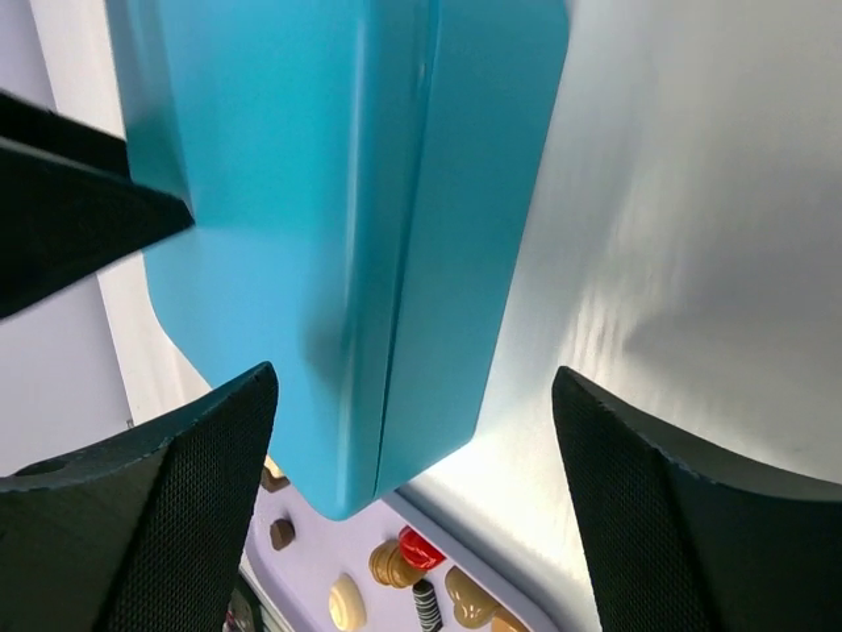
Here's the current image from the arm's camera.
The TCP must translate sideways to align with the teal box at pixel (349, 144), by 1.3 cm left.
The left/right displacement of the lavender tray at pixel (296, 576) relative to the tool tip is 9.8 cm left.
Moving straight along its axis, the tool tip reaches the level of the teal box after 1.9 cm.
